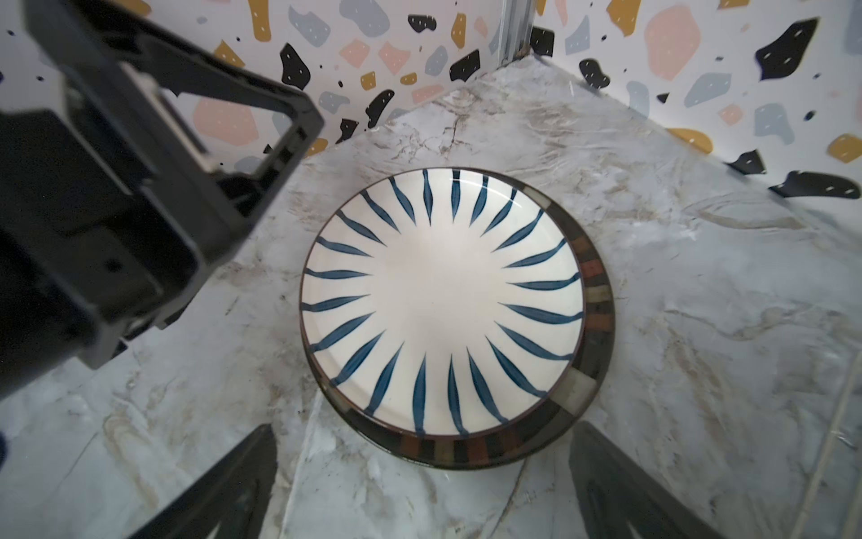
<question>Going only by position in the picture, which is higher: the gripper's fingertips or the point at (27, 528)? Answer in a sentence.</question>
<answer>In the picture, the gripper's fingertips appear higher than the point at (27, 528).</answer>
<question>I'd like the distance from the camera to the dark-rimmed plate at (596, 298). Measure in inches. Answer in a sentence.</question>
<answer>The distance between the camera and the dark-rimmed plate at (596, 298) comes out to 8.4 in.</answer>
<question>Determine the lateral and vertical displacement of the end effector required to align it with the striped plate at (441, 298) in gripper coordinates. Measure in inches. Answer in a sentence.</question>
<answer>The in-plane displacement from the gripper axis to the striped plate at (441, 298) amounts to 0.6 in right and 1.2 in down.</answer>
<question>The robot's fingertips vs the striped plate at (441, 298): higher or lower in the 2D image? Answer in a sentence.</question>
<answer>In the 2D image, the robot's fingertips appear lower than the striped plate at (441, 298).</answer>
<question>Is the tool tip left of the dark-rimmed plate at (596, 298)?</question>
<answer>yes</answer>
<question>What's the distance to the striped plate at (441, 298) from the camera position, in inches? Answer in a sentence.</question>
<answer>From where the picture was taken, the striped plate at (441, 298) is about 8.7 in away.</answer>
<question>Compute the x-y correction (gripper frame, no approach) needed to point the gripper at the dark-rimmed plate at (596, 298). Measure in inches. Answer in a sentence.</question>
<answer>The in-plane displacement from the gripper axis to the dark-rimmed plate at (596, 298) amounts to 4.9 in right and 1.0 in down.</answer>
